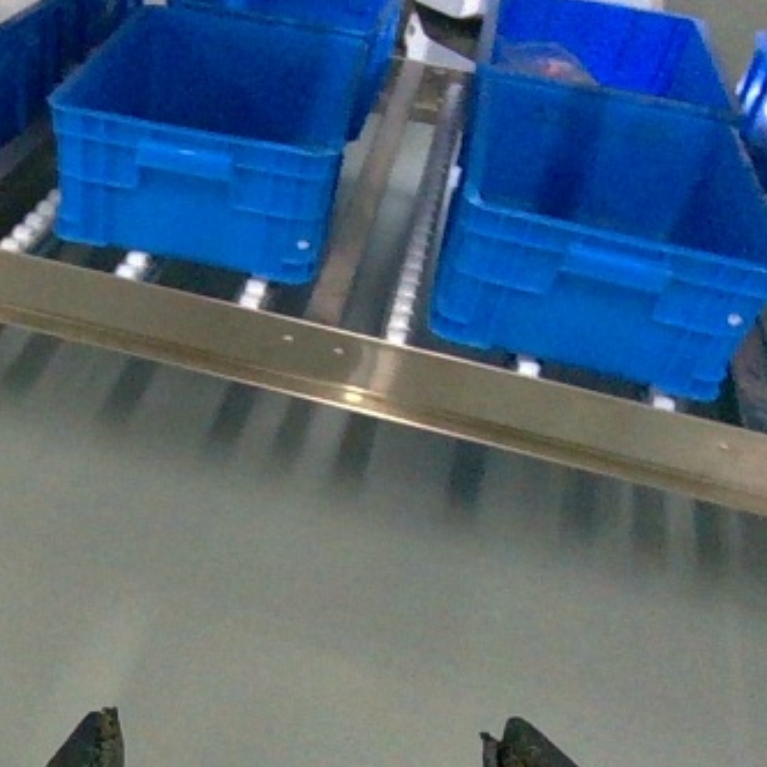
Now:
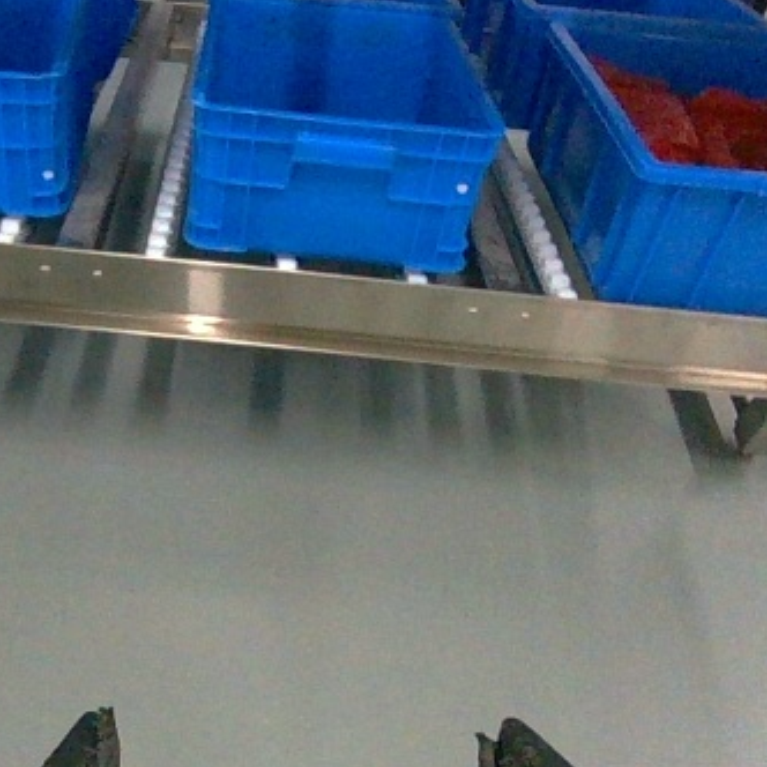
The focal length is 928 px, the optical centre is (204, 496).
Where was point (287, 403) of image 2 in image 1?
[487, 490]
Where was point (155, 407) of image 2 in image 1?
[353, 476]
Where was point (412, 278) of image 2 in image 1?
[658, 401]
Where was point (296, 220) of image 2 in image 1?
[548, 326]
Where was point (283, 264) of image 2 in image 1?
[524, 367]
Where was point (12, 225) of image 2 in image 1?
[257, 287]
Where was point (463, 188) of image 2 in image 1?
[735, 320]
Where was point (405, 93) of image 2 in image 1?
[667, 195]
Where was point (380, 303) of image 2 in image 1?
[621, 423]
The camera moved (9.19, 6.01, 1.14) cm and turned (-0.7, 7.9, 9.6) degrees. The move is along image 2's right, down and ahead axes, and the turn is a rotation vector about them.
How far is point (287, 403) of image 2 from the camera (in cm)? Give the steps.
Match in image 1: (487, 490)
Lens distortion: small
Without the rotation = (487, 490) rotated by (0.7, -7.9, -9.6) degrees = (347, 444)
Shift in x = 347 − 287 = 60 px
Pixels from centre = 347 − 204 = 143 px
Depth = (focal length × move right − pixels from centre × move ahead) / shift = (928 × 9.19 − 143 × 1.14) / 60 = (8528.32 − 163.02) / 60 = 8365.3 / 60 = 139.4 cm
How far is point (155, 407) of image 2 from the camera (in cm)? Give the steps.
Match in image 1: (353, 476)
Lens distortion: small
Without the rotation = (353, 476) rotated by (0.7, -7.9, -9.6) degrees = (218, 451)
Shift in x = 218 − 155 = 63 px
Pixels from centre = 218 − 204 = 14 px
Depth = (focal length × move right − pixels from centre × move ahead) / shift = (928 × 9.19 − 14 × 1.14) / 63 = (8528.32 − 15.96) / 63 = 8512.36 / 63 = 135.1 cm
